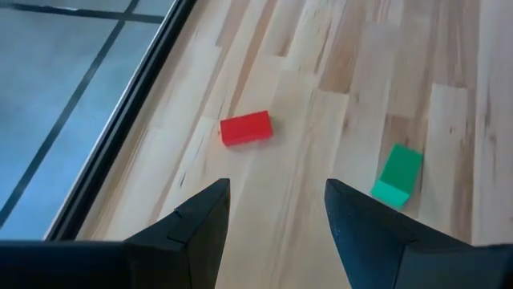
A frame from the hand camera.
Looking from the camera, on which side of the red block seen at (246, 127) would you fail to find the green block seen at (398, 176), left or right? left
Facing the camera, which way do I nudge the green block seen at (398, 176) so it gets nearer the red block seen at (246, 127), my left or right? right
